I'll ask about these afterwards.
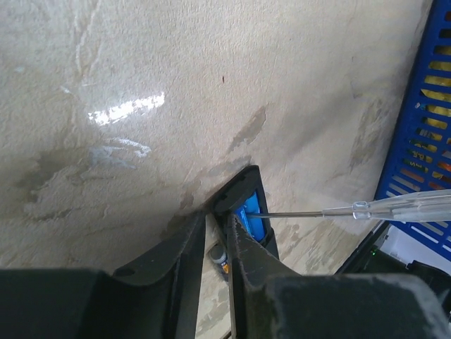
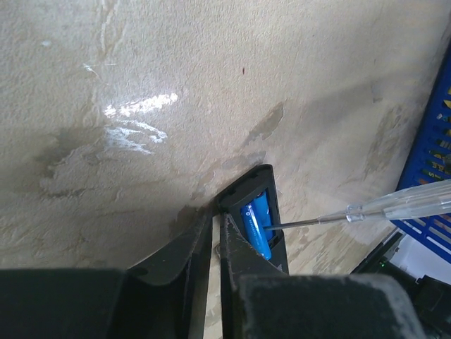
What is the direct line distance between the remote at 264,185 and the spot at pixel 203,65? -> Approx. 7.5 cm
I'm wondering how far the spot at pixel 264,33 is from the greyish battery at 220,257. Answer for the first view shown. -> Approx. 12.7 cm
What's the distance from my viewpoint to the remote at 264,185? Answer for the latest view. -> Approx. 15.6 cm
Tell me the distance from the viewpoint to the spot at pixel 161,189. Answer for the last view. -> Approx. 12.3 cm
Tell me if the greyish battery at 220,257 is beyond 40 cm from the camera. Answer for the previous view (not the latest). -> No
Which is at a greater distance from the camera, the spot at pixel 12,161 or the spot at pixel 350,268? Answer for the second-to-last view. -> The spot at pixel 350,268
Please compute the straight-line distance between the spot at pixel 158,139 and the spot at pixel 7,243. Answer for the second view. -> Approx. 6.2 cm
